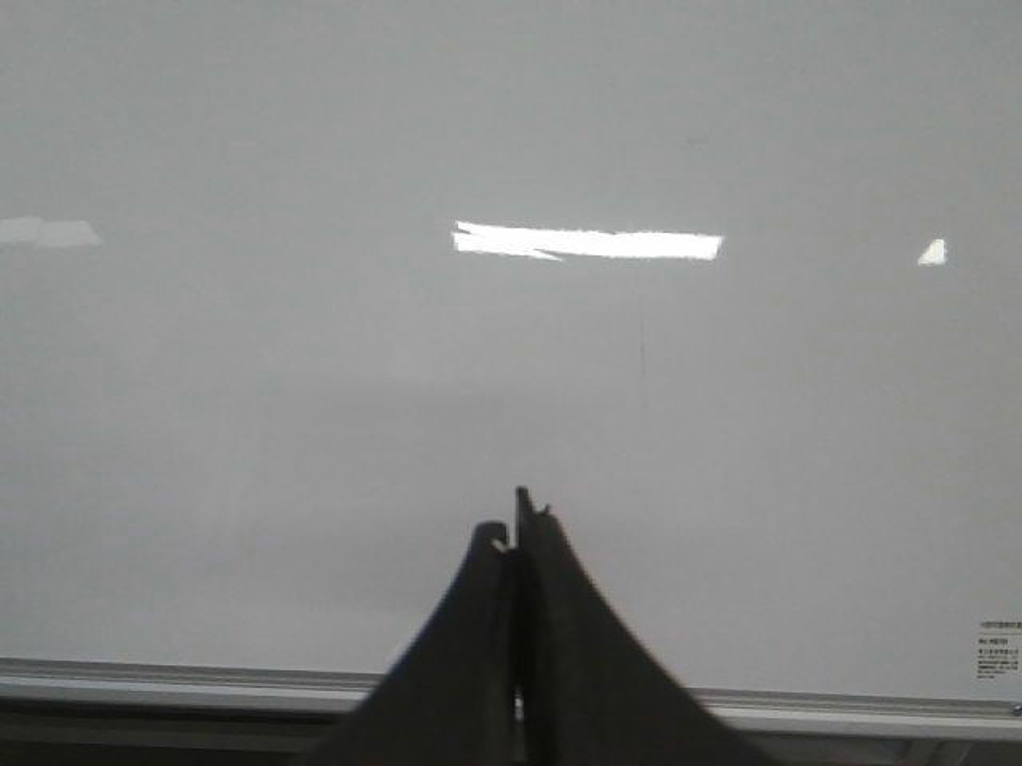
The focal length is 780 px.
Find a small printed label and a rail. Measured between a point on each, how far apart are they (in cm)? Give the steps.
Small printed label: at (997, 655), depth ≈ 37.8 cm
Rail: at (160, 680), depth ≈ 36.9 cm
Difference in the image plane ≈ 39.5 cm
Depth difference = 37.8 - 36.9 = 0.9 cm
Straight-line distance = √(difference in the image plane² + depth difference²) = √(39.5² + 0.9²) = 39.5 cm
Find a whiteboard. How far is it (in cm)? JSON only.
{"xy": [318, 398], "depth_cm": 36.8}
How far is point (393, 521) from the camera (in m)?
0.372
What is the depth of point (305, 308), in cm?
36.4
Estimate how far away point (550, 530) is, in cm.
10.8
